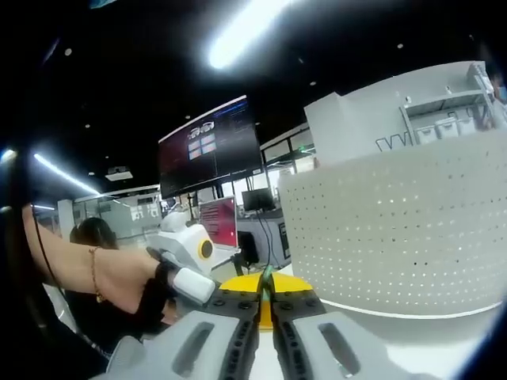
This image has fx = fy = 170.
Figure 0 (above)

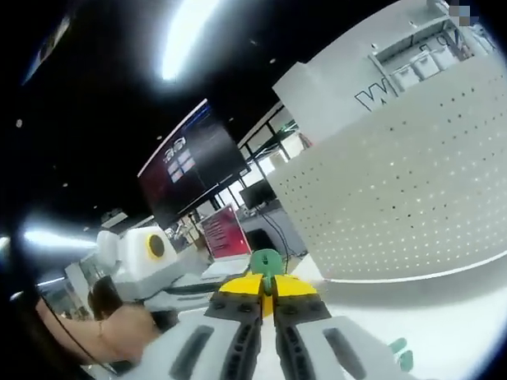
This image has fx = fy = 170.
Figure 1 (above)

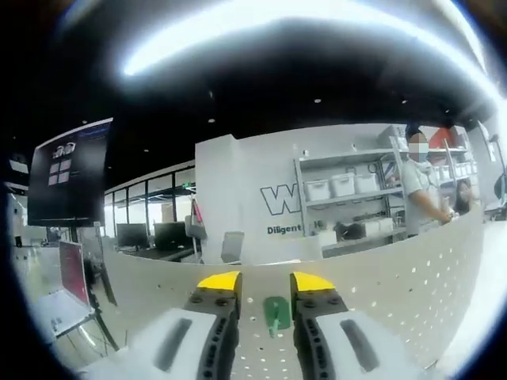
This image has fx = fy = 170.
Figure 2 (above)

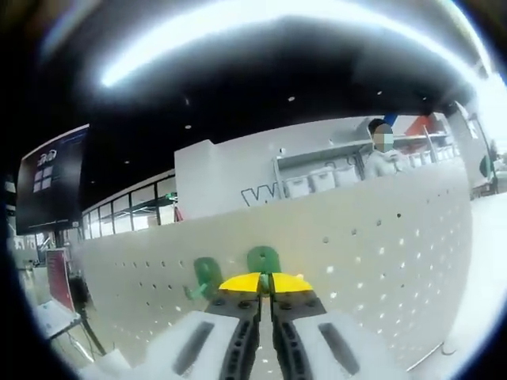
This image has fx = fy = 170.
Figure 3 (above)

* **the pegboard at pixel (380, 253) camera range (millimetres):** 113
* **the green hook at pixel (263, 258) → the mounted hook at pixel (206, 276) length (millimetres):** 52
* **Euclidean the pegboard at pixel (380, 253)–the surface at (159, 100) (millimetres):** 2367
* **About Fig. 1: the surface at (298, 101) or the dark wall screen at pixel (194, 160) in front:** dark wall screen at pixel (194, 160)
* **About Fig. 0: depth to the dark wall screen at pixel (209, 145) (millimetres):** 686
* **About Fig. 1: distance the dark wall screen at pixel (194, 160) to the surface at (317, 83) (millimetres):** 2561
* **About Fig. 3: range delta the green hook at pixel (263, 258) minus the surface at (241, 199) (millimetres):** -2557
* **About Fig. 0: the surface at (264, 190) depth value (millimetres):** 3110
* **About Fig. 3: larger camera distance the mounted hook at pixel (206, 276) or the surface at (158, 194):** surface at (158, 194)
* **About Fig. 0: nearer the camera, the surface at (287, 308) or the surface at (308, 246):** surface at (287, 308)
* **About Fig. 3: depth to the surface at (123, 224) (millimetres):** 3591
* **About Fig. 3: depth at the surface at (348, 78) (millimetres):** 1770
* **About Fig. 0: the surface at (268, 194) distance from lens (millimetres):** 3110
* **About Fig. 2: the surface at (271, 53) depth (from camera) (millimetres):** 1276
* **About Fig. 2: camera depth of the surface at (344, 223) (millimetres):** 2310
